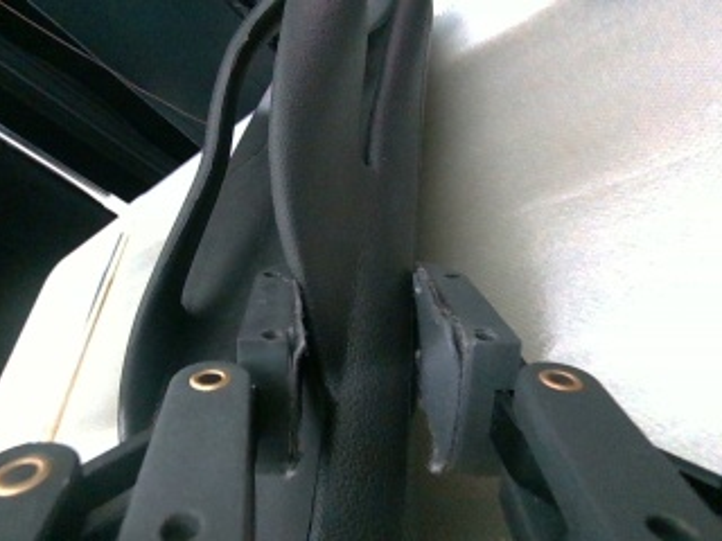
Query: In terms of distance from the camera, does the surface at [621, 467] exceed the surface at [716, 41]? Return a boolean.
Result: False
Query: Can you tell how much farther the camera is from the surface at [129, 111] than from the surface at [307, 291] (inches)?
Result: 50.9 inches.
Query: how far is the surface at [129, 111] from the surface at [80, 185] in real life
I need it in inches.
Result: 46.6 inches.
Query: Which has the lower depth value, the surface at [445, 68] or the surface at [84, 298]?
Result: The surface at [445, 68].
Query: Find the depth of the surface at [80, 185]. I need it in inches.
Result: 14.5 inches.
